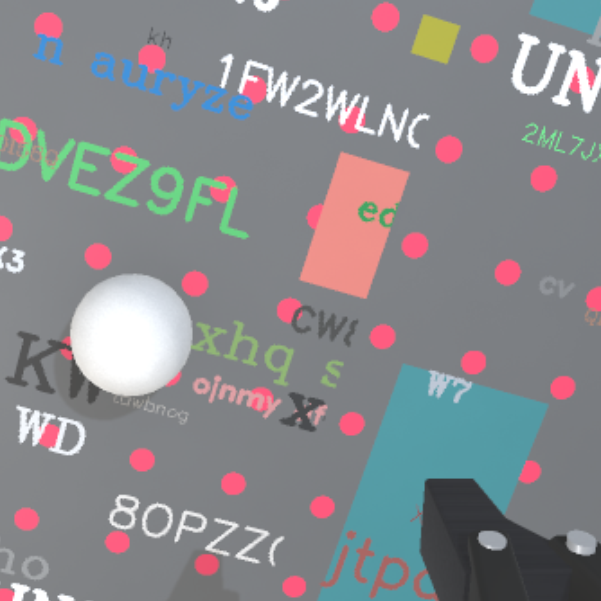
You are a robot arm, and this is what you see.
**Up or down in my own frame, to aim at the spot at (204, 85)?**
up

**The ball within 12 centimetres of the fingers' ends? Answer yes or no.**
yes

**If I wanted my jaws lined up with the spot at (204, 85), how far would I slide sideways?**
0.2 centimetres to the right

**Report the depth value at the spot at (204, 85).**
roughly 26.0 centimetres

